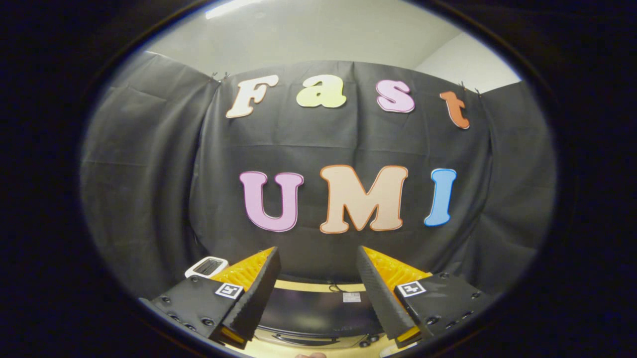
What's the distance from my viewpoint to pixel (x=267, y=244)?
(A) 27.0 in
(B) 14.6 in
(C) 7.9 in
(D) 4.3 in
A

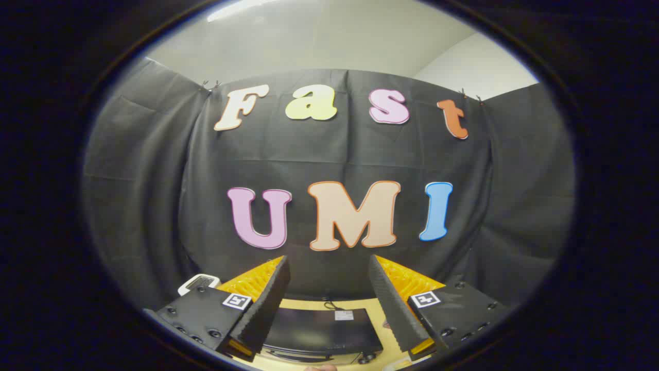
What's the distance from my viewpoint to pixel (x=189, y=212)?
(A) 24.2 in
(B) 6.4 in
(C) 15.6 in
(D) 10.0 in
A

